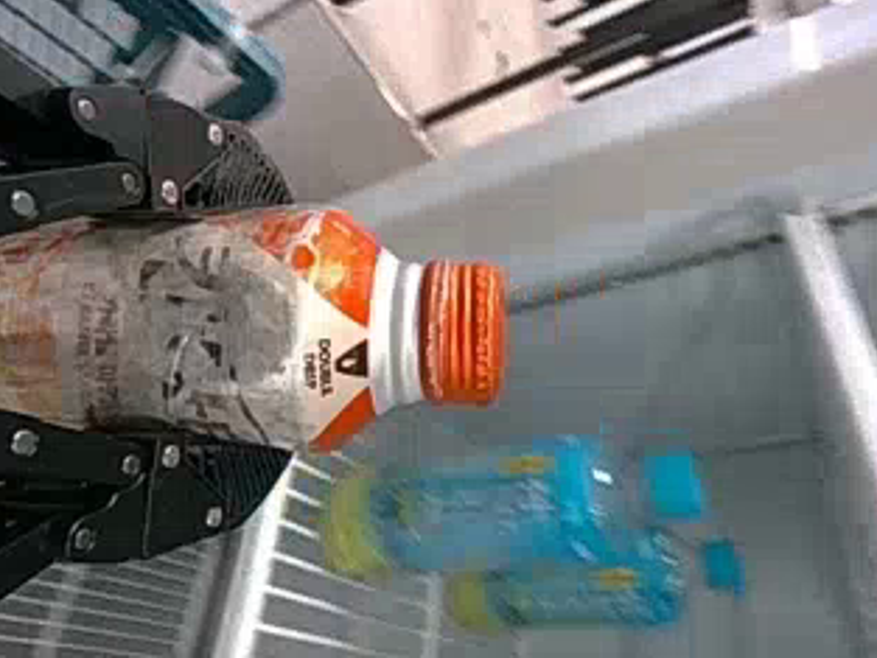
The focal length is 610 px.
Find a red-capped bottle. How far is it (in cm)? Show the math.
Position in the image: (239, 326)
Endpoints: (242, 214), (242, 438)
Size in the image = 438 − 214 = 224 px
Actual size ≈ 5.5 cm
Distance = focal length × actual size ÷ size in the image = 610 × 5.5 ÷ 224 = 15.0 cm
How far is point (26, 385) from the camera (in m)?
0.15
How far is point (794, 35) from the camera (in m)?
0.25
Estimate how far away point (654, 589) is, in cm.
38.5
